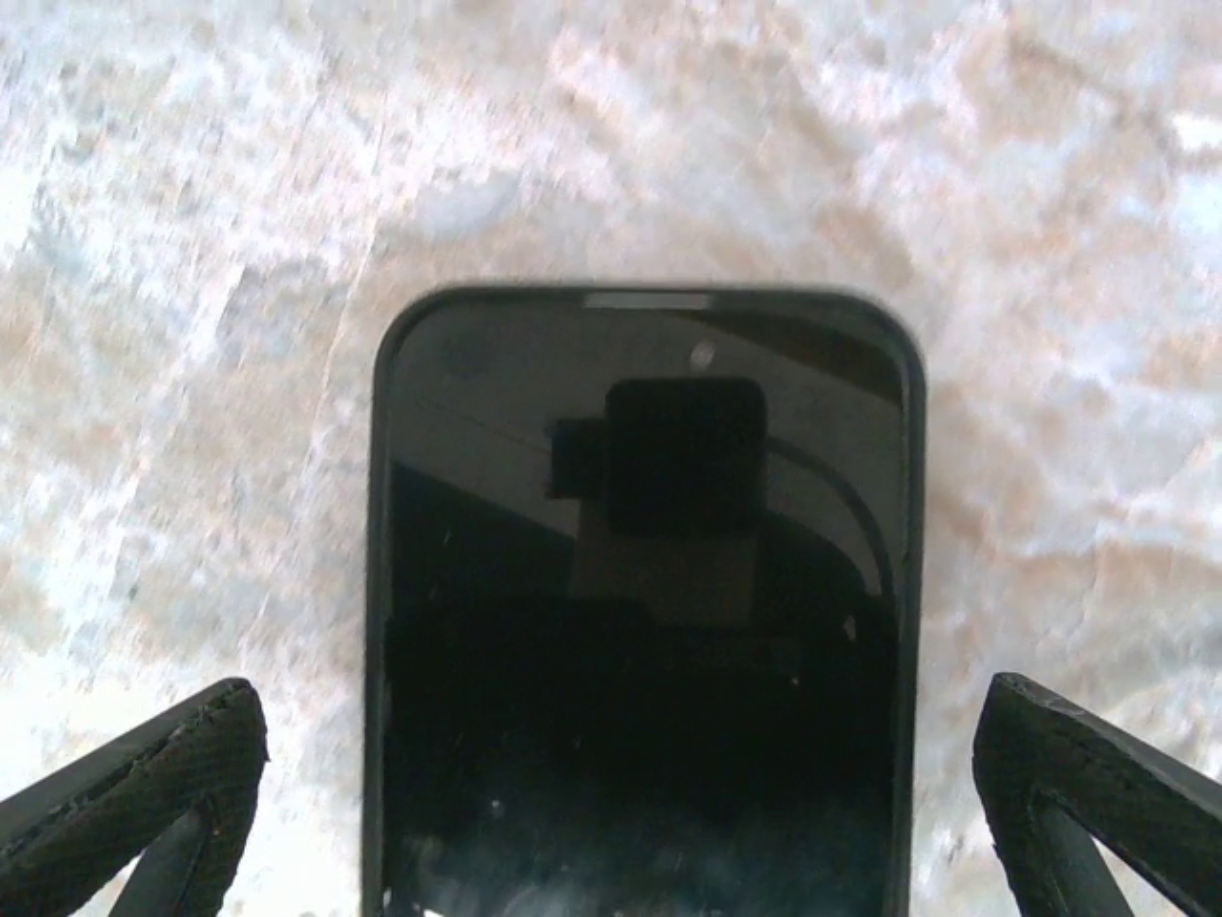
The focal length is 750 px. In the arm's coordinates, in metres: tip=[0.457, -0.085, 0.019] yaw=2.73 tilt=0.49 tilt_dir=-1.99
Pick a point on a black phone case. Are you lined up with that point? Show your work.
Black phone case: pixel (842, 310)
Spot straight below the gripper: (618, 697)
Error right in the picture ≈ 0.031 m
Error up in the picture ≈ 0.053 m
Picture right, in the arm's axes = (cos(yaw), sin(yaw)) = (cos(2.73), sin(2.73)) = (-0.916, 0.400)
Picture up, in the arm's axes = (-sin(yaw), cos(yaw)) = (-0.400, -0.916)
Move = error right × picture right + error up × picture up = 0.031 × (-0.916, 0.400) + 0.053 × (-0.400, -0.916) = (-0.050, -0.036) m
Target = tip + move = (0.457, -0.085) + (-0.050, -0.036) = (0.407, -0.121) m
Length of the move = √((-0.050)² + (-0.036)²) = 0.062 m
Lined up (within 0.02 m)? 0.062 ≥ 0.02, so no
